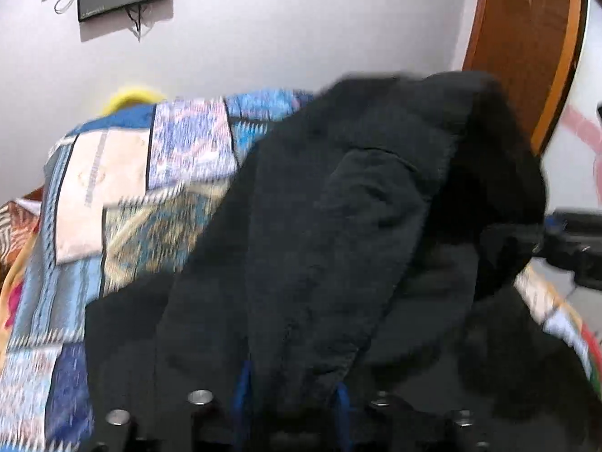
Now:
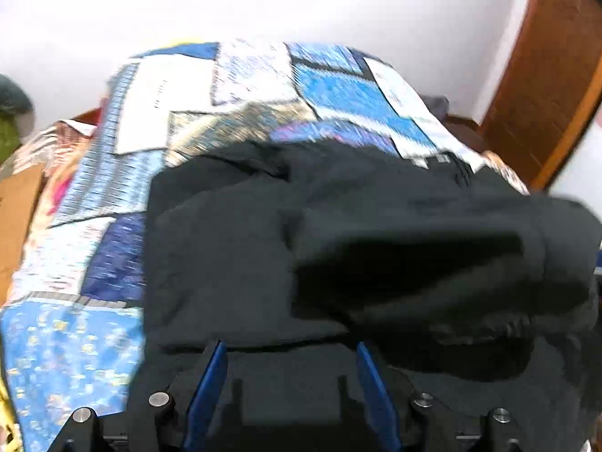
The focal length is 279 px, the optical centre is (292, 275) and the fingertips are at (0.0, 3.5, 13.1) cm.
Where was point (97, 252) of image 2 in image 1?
[51, 394]
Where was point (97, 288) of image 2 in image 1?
[59, 434]
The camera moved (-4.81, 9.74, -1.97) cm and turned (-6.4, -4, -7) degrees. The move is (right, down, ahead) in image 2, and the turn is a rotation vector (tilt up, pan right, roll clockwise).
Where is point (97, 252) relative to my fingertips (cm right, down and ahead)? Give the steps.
Same point in image 1: (51, 394)
Lens distortion: too large to triangulate
Depth ≈ 24.2 cm
Right of the camera ≈ -20.7 cm
Down from the camera ≈ -2.5 cm
From the fingertips = (right, down, depth) − fingertips = (-20.7, -2.5, 24.2) − (0.0, 3.5, 13.1) = (-20.7, -6.0, 11.1) cm
Between the fingers? no
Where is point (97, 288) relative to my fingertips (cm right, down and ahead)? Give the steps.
Same point in image 1: (59, 434)
Lens distortion: too large to triangulate
Depth ≈ 22.1 cm
Right of the camera ≈ -18.8 cm
Down from the camera ≈ 1.3 cm
From the fingertips = (right, down, depth) − fingertips = (-18.8, 1.3, 22.1) − (0.0, 3.5, 13.1) = (-18.8, -2.2, 9.0) cm
Between the fingers? no
